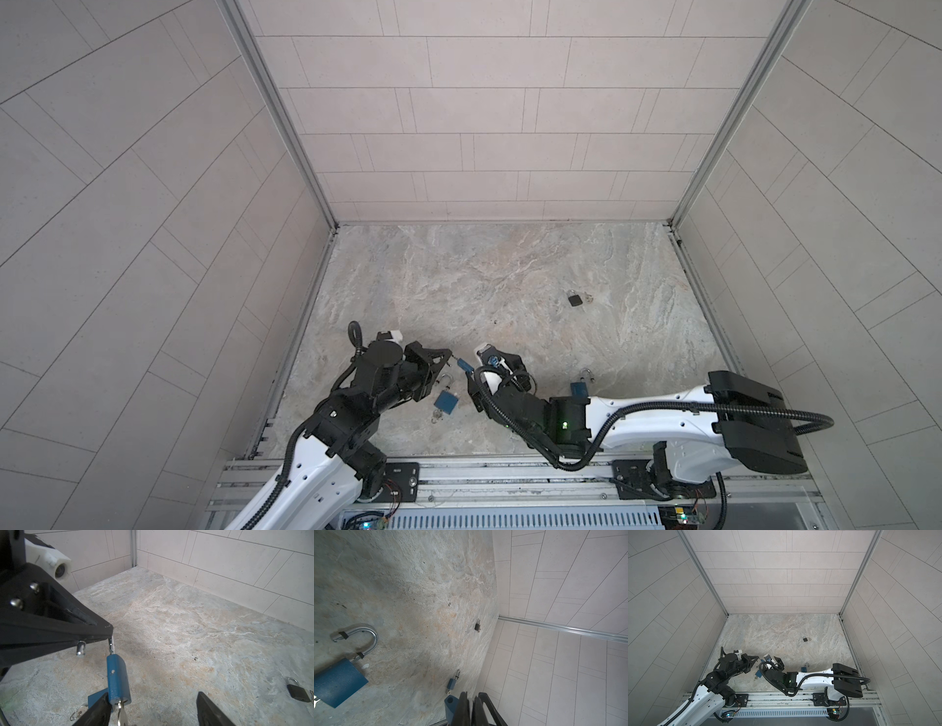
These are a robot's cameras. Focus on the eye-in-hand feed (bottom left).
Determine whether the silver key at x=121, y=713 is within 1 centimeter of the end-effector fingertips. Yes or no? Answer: No.
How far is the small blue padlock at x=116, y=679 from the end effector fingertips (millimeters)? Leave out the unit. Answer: 33
